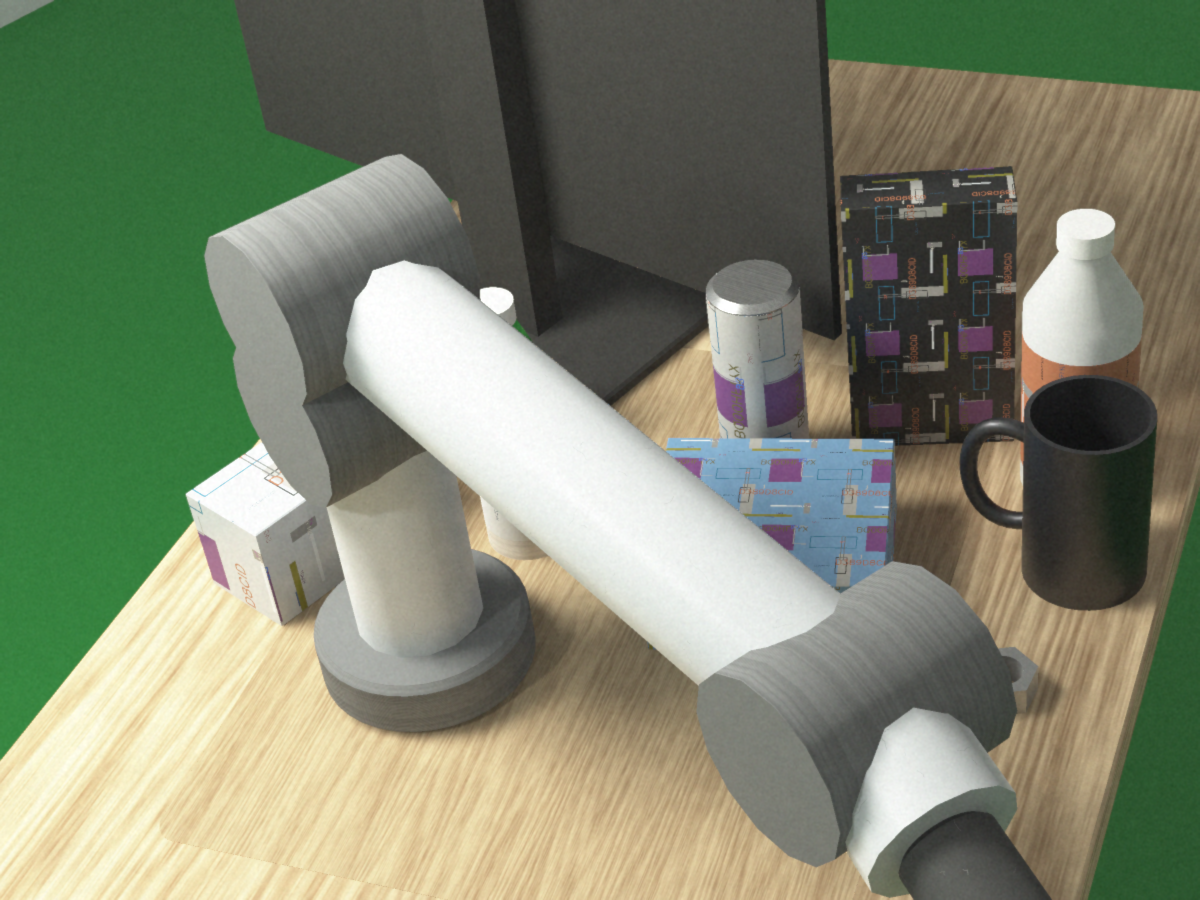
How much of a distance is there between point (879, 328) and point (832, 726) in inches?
16.72

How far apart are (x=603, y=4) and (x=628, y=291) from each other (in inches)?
10.07

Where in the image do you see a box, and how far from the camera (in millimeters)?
(930, 302), 1172 millimeters

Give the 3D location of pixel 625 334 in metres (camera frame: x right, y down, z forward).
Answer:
(0.017, -0.076, 1.347)

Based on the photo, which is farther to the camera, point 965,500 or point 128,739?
point 965,500

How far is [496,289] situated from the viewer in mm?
1218

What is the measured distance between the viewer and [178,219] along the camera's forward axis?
9.413ft

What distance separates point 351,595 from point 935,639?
0.371 metres

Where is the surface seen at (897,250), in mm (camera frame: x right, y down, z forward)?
(167, -112, 1152)

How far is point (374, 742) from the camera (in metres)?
1.097

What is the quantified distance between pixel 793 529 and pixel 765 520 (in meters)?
0.017

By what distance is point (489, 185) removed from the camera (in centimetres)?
130.0

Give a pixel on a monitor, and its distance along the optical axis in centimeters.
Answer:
[583, 148], 126.1 centimeters

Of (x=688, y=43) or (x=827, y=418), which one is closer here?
(x=688, y=43)

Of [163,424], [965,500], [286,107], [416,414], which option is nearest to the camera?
[416,414]

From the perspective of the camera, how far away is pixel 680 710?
1089 millimetres

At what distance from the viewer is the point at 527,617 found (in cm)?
111.4

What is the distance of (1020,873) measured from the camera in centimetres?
79.0

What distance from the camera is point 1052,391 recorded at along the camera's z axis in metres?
1.096
